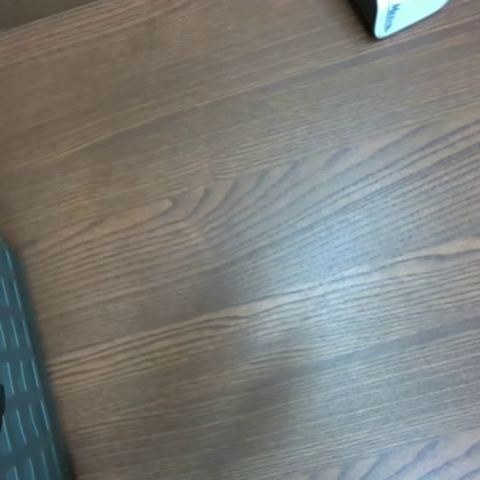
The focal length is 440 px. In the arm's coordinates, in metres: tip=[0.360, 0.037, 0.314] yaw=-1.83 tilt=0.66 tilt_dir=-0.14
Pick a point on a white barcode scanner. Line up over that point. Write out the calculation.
White barcode scanner: pixel (386, 24)
Where the gripper would land: (260, 344)
Offset right in the picture: about 0.126 m
Offset up in the picture: about 0.311 m
Picture right, in the arm's axes = (cos(yaw), sin(yaw)) = (cos(-1.83), sin(-1.83)) = (-0.256, -0.967)
Picture up, in the arm's axes = (-sin(yaw), cos(yaw)) = (0.967, -0.256)
Move = offset right * picture right + offset up * picture up = 0.126 * (-0.256, -0.967) + 0.311 * (0.967, -0.256) = (0.268, -0.201) m
Goal = tip + move = (0.360, 0.037) + (0.268, -0.201) = (0.628, -0.164) m
Length of the move = sqrt(0.268^2 + (-0.201)^2) = 0.335 m
Lined up before moving (within 0.02 m)? 0.335 >= 0.02, so no
